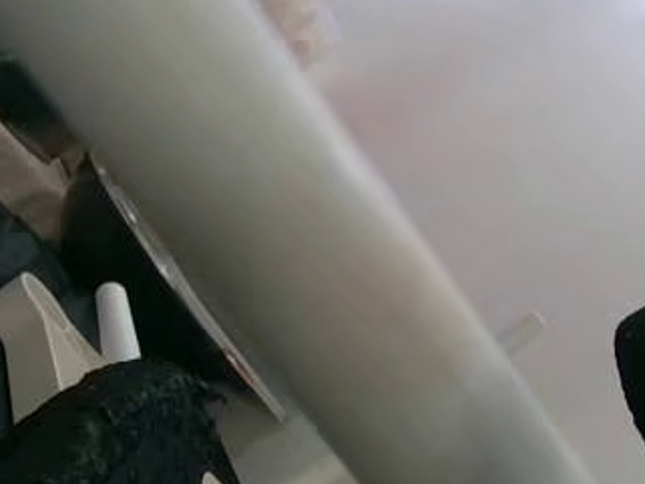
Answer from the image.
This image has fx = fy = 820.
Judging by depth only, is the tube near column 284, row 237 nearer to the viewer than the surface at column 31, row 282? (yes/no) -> Yes
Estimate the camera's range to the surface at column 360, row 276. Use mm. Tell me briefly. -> From the lens, the surface at column 360, row 276 is about 82 mm away.
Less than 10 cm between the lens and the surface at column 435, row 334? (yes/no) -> Yes
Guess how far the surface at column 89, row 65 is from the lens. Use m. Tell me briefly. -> Looking through the camera, the surface at column 89, row 65 is about 0.081 m away.
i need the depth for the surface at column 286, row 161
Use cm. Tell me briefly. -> From the viewpoint of this photo, the surface at column 286, row 161 is 8.2 cm away.
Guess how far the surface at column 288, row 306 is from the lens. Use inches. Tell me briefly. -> From the viewpoint of this photo, the surface at column 288, row 306 is 3.2 in away.
